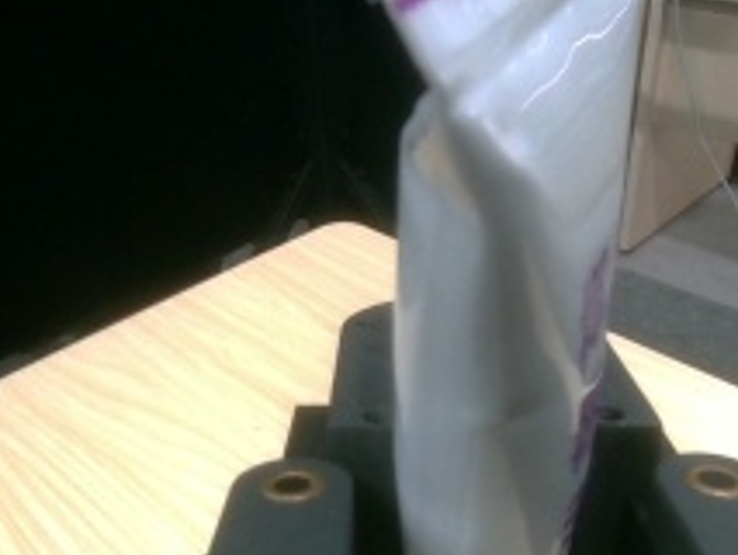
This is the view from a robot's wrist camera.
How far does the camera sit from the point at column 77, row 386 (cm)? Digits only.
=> 45.7
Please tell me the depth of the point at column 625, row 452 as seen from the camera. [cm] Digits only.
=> 7.7
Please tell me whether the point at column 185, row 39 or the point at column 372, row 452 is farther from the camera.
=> point at column 185, row 39
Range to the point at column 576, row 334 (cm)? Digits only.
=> 6.3
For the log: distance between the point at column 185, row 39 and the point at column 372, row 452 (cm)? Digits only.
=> 110.4
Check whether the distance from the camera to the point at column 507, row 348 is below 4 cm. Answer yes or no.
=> No.
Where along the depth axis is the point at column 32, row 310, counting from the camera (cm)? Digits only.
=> 107.5
